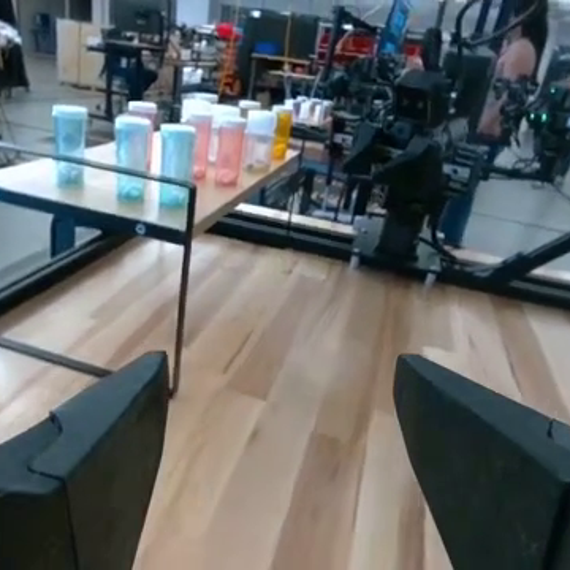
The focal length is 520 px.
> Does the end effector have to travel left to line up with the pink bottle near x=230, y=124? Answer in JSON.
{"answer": true}
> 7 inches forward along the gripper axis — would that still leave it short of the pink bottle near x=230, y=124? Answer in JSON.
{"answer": true}
